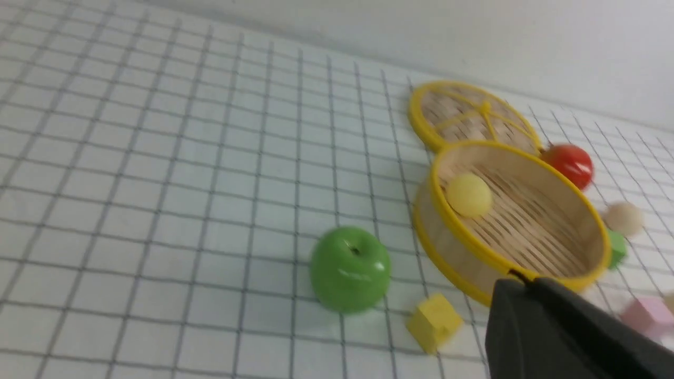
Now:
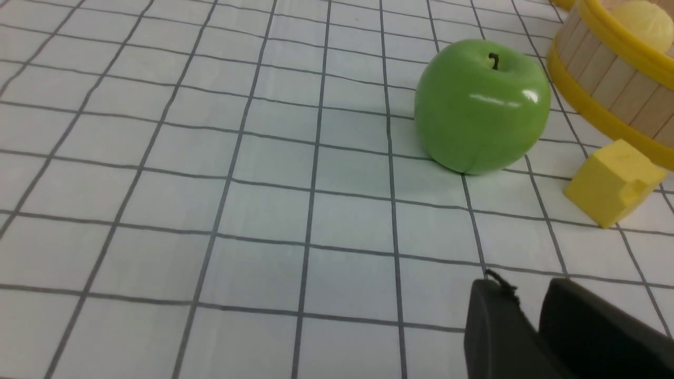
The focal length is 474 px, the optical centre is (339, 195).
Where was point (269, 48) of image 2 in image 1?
[215, 202]
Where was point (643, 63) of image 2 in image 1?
[461, 239]
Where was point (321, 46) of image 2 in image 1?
[252, 198]
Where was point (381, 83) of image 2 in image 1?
[293, 231]
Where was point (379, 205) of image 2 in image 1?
[283, 342]
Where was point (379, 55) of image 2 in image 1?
[293, 204]
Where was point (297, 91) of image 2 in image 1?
[234, 244]
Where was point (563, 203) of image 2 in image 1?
[405, 334]
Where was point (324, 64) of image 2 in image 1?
[253, 216]
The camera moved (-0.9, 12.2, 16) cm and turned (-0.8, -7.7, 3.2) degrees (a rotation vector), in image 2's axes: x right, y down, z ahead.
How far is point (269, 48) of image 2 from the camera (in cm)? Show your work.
Same point in image 1: (215, 202)
Lens distortion: small
Corrected for the turn = (215, 202) rotated by (0.8, 7.7, -3.2) degrees = (282, 200)
Parallax in y = 200 − 48 = 152 px
Pixels from centre = 200 − 195 = 5 px
Depth = (focal length × move down − pixels from centre × move ahead) / parallax = (474 × 12.2 − 5 × 16) / 152 = (5782.8 − 80) / 152 = 5702.8 / 152 = 37.5 cm
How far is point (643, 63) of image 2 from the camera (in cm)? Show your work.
Same point in image 1: (461, 239)
Lens distortion: small
Corrected for the turn = (461, 239) rotated by (0.8, 7.7, -3.2) degrees = (534, 225)
Parallax in y = 225 − 63 = 162 px
Pixels from centre = 225 − 195 = 30 px
Depth = (focal length × move down − pixels from centre × move ahead) / parallax = (474 × 12.2 − 30 × 16) / 162 = (5782.8 − 480) / 162 = 5302.8 / 162 = 32.7 cm
